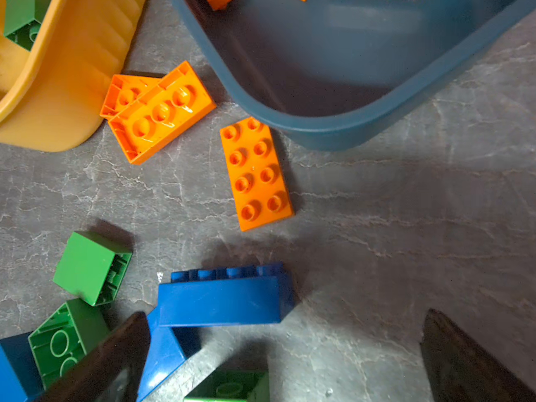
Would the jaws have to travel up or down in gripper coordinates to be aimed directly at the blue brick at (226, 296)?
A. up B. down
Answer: B
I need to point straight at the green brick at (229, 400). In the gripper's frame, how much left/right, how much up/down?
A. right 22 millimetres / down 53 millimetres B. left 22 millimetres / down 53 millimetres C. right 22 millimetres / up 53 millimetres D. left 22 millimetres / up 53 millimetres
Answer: B
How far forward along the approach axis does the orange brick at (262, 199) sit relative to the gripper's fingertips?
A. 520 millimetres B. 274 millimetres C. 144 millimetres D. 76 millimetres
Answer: D
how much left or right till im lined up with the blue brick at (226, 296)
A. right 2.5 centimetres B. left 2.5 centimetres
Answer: B
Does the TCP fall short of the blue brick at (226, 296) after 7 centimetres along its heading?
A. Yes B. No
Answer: B
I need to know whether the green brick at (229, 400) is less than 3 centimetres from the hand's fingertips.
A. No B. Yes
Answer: A
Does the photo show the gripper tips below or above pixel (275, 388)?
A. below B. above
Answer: B
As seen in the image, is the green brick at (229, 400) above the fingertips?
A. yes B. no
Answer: B
